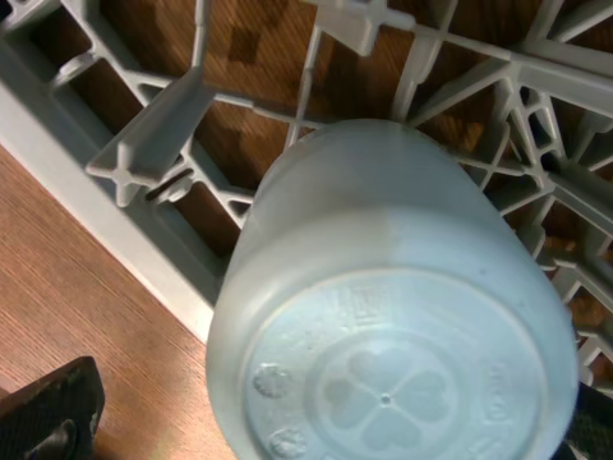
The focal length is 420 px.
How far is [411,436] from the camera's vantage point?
0.066 meters

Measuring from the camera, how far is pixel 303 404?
0.220 feet

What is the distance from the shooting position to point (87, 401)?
0.294ft

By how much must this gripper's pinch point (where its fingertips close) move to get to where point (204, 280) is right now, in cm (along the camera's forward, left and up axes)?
(8.0, 4.2, 1.3)

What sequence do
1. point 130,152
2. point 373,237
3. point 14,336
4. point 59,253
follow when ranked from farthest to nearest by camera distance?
point 14,336
point 59,253
point 130,152
point 373,237

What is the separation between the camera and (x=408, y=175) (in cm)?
8.2

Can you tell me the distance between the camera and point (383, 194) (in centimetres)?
7.2

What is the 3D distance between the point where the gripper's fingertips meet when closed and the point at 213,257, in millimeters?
102

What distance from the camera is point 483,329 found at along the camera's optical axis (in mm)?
61

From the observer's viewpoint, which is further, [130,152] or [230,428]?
[130,152]

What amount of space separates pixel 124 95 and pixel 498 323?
0.499 ft

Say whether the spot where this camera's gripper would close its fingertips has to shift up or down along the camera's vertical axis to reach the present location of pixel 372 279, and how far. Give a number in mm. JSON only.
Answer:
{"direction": "up", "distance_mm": 27}

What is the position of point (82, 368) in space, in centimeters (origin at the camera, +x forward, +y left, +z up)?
(8.8, 4.8, -3.0)

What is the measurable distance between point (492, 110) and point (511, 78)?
0.015 metres

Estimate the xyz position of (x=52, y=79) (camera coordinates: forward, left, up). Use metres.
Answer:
(0.144, 0.089, 0.053)

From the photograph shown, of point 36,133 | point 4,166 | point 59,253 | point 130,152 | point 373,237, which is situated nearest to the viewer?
point 373,237

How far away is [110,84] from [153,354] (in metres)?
0.148

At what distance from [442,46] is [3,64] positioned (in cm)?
14.7

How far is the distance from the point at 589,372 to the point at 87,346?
0.930ft

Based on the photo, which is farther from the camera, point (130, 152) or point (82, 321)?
point (82, 321)

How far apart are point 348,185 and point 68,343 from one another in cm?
21.5

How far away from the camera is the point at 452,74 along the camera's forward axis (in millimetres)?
154

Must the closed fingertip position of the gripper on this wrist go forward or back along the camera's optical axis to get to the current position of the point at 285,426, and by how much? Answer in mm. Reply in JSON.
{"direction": "back", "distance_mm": 27}

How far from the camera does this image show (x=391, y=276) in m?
0.060

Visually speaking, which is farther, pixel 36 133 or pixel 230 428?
pixel 36 133

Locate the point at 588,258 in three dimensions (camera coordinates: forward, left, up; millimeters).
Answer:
(187, -128, -13)

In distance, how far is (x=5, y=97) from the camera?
130mm
